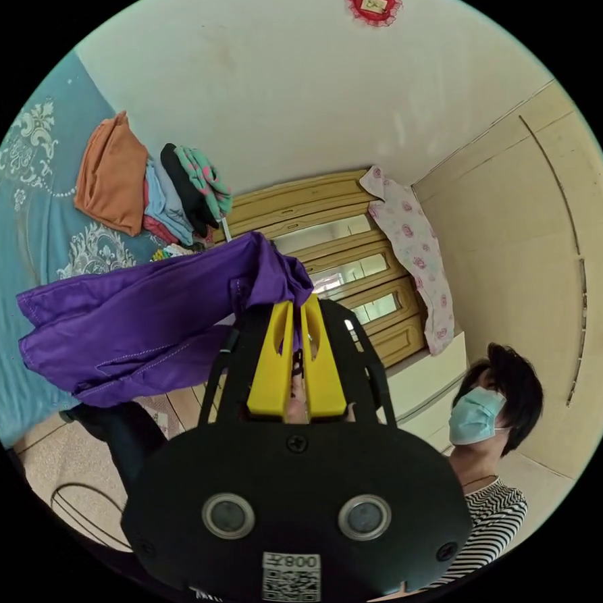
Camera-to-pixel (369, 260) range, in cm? 157
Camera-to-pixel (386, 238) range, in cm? 156
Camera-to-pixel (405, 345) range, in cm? 161
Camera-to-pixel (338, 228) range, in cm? 152
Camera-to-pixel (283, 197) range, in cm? 144
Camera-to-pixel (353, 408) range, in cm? 6
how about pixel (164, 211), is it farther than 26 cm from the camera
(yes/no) Yes
